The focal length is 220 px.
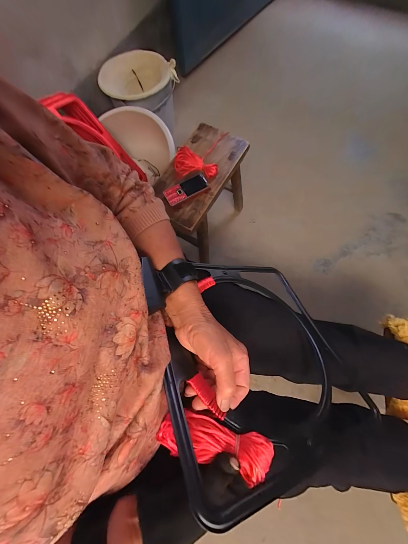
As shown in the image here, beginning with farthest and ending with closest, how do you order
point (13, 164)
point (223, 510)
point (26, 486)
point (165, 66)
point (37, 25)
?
1. point (165, 66)
2. point (37, 25)
3. point (223, 510)
4. point (13, 164)
5. point (26, 486)

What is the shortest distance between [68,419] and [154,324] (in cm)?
13.1

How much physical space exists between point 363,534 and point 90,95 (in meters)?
1.796

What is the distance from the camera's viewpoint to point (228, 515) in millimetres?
195

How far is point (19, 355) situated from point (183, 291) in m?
0.174

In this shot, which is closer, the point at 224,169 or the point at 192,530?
the point at 192,530

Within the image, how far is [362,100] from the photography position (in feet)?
4.128

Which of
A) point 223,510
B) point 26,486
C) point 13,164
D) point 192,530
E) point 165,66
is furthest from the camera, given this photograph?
point 165,66

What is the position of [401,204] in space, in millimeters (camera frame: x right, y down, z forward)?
(885, -304, 986)

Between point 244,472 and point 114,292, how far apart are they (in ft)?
0.761

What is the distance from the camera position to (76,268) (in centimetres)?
18.9

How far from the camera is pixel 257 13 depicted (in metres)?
1.652

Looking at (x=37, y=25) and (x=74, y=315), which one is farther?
(x=37, y=25)

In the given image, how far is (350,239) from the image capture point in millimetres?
939

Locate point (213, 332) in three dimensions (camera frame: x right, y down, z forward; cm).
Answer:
(1.1, 7.2, 26.1)

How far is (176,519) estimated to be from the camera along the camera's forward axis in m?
0.229

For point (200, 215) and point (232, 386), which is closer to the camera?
point (232, 386)

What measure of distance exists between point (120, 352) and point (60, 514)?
0.404 ft

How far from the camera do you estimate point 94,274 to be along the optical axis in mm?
198

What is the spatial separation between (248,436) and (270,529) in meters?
0.705

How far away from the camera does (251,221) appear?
1031mm

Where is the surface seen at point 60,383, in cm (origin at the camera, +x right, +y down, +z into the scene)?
(-11.0, 8.6, 17.0)

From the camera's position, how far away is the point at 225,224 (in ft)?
3.459
